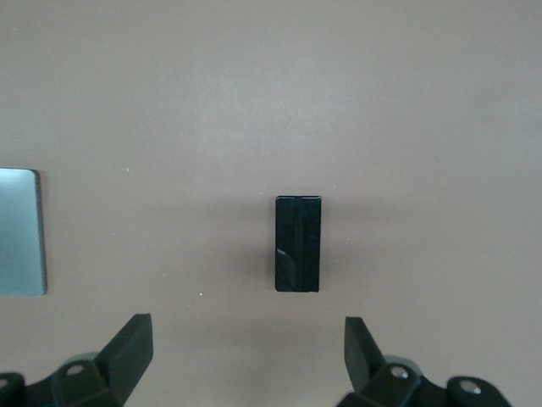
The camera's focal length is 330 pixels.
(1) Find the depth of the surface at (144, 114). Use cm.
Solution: approximately 50.2 centimeters
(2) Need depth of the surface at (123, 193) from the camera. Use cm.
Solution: approximately 52.2 centimeters
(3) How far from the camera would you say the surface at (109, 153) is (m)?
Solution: approximately 0.512 meters
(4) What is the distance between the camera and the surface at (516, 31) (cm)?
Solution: approximately 47.5 centimeters
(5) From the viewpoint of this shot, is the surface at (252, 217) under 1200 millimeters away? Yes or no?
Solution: yes
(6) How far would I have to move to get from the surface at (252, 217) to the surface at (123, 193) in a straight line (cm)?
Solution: approximately 21.1 centimeters
